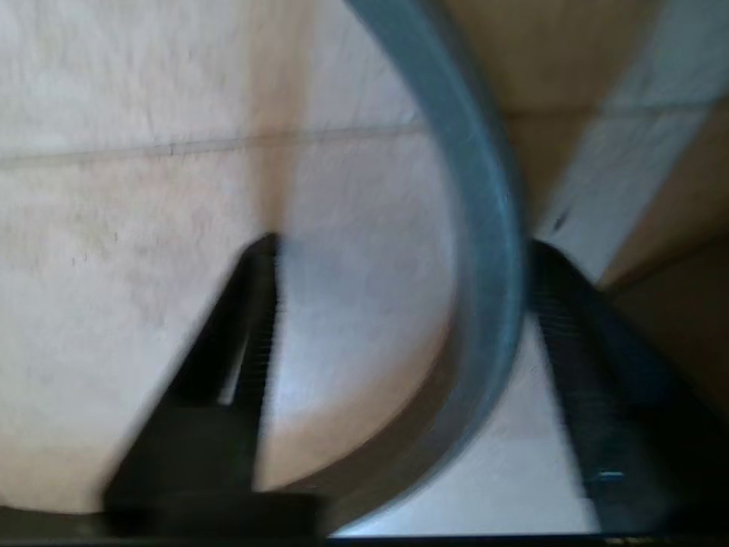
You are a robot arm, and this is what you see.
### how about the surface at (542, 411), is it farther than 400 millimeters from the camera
Nope.

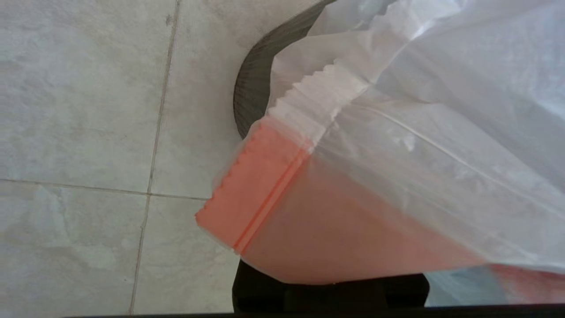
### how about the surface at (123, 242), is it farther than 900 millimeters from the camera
Nope.

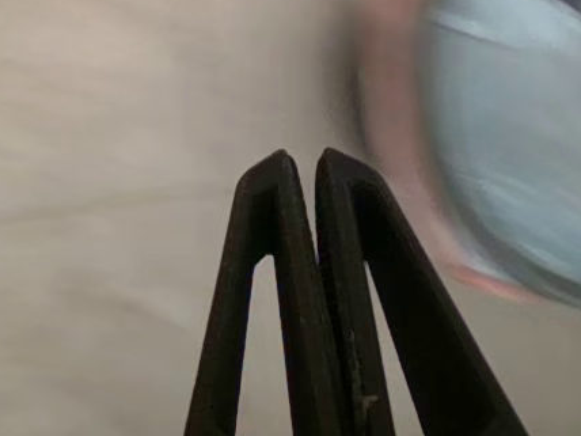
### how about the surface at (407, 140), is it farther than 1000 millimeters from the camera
Nope.

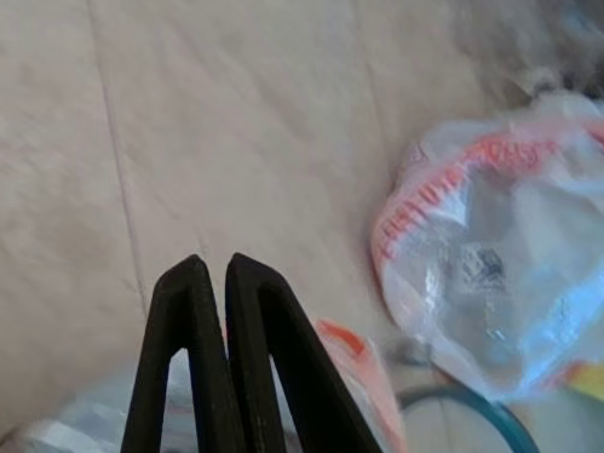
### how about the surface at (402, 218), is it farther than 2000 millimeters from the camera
Nope.

